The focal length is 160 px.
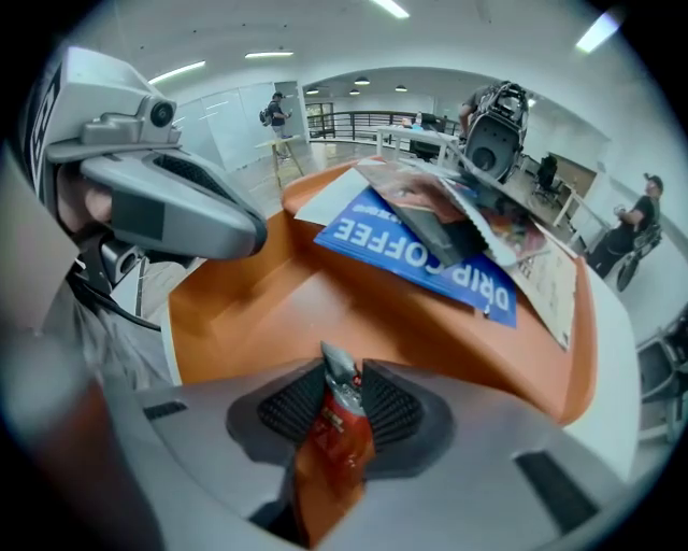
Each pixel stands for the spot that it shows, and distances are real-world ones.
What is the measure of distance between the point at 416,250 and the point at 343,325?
0.082 meters

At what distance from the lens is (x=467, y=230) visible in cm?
6.8

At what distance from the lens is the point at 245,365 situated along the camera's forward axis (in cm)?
11.0

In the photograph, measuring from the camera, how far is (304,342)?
11.8cm

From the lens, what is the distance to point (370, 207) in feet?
0.254

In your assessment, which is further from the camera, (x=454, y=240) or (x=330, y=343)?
(x=330, y=343)

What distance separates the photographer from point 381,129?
1.389 m

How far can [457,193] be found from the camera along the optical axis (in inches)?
2.53

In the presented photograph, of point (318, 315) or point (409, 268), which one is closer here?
point (409, 268)

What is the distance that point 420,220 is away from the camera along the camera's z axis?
0.069 metres

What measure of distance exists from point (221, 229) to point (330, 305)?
9.6 centimetres

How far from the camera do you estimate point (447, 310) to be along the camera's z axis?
62 mm

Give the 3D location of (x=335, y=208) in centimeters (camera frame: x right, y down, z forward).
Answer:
(-0.7, -4.7, 10.2)

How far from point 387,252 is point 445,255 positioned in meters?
0.025

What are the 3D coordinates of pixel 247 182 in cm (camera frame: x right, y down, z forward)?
(-194.8, -192.2, 265.7)

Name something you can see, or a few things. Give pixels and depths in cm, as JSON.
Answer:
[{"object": "red packet", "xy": [339, 413], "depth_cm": 9.2}, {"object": "blue packet", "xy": [430, 257], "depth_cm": 6.3}]
